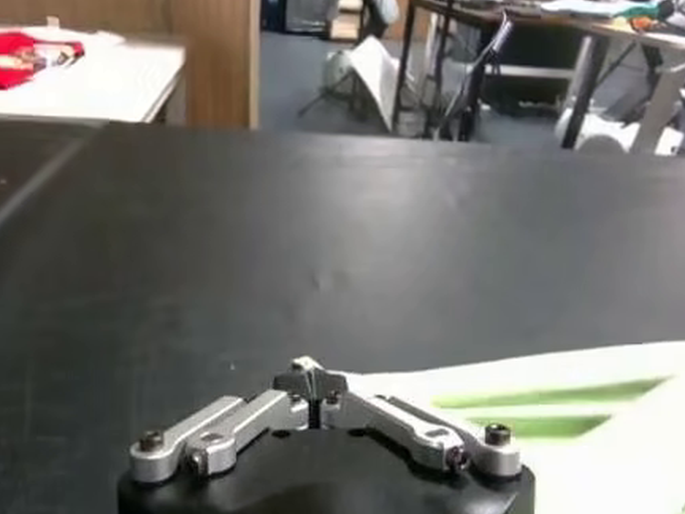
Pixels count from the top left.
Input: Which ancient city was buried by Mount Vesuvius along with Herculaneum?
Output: Pompeii was buried along with Herculaneum when Mount Vesuvius erupted in AD 79.
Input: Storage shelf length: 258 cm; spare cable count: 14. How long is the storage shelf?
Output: 258 cm
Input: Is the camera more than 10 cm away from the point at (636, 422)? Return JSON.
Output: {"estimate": true}
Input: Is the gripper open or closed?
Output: It looks closed.
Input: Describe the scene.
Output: A robot gripper with silver linkages is over a large dark surface, with a white and light green item at the lower right. Behind it are a white surface with something red on it, a wooden panel, and a cluttered room with table legs and assorted equipment.
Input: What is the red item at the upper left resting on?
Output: The red item is on a white surface.
